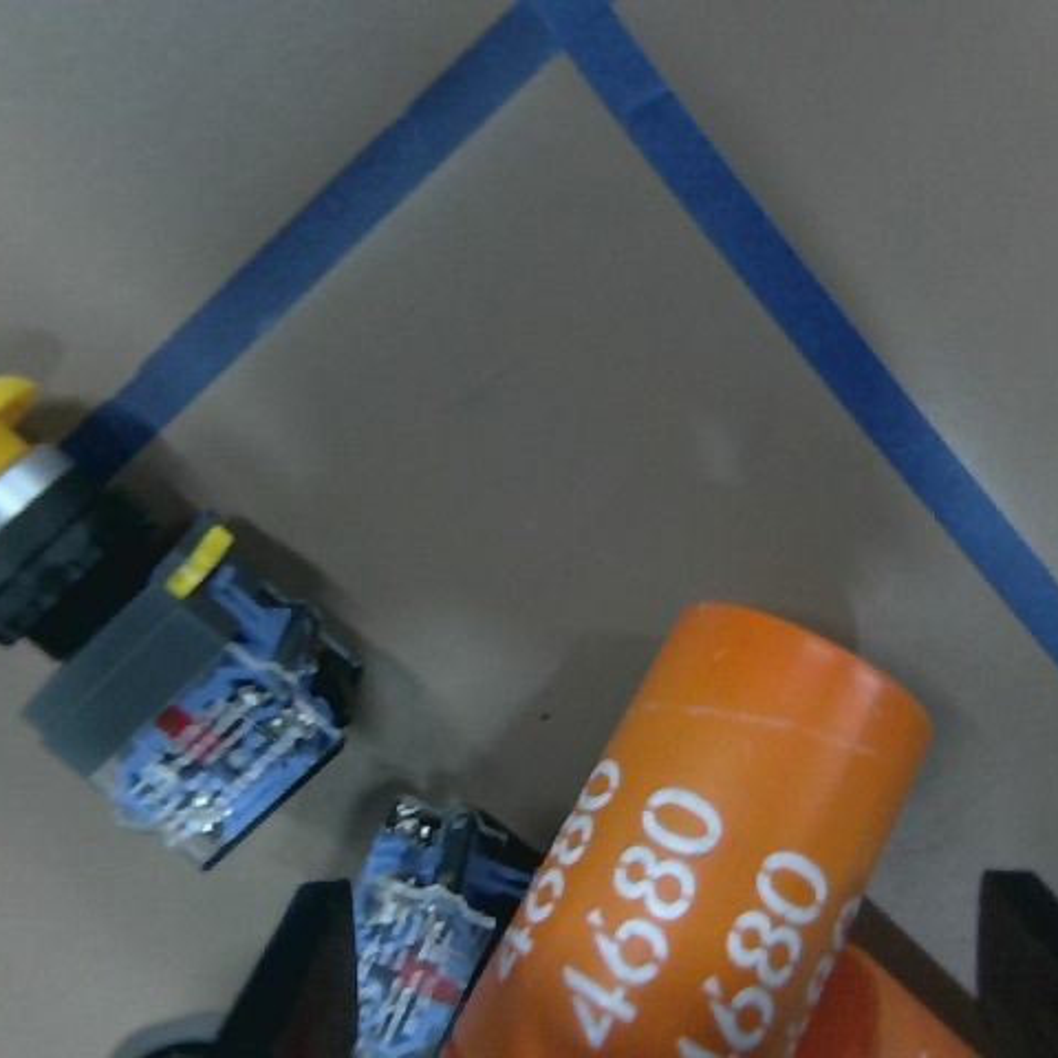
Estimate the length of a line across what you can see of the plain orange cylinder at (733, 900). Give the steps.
Physical span ~ 4.4 cm
Opposite edges: (571, 813), (835, 955)
Span in the image = sqrt((835 - 571)**2 + (955 - 813)**2) = 300 px
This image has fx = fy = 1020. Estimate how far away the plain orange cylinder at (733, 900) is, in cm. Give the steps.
Depth = focal length * physical span / span in the image = 1020 * 4.4 / 300 = 15.0 cm
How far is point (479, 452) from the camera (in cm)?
18.0
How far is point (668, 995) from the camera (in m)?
0.14
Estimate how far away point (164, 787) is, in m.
0.16
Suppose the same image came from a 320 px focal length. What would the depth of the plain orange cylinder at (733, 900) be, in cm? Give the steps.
Depth = focal length * physical span / span in the image = 320 * 4.4 / 300 = 4.7 cm
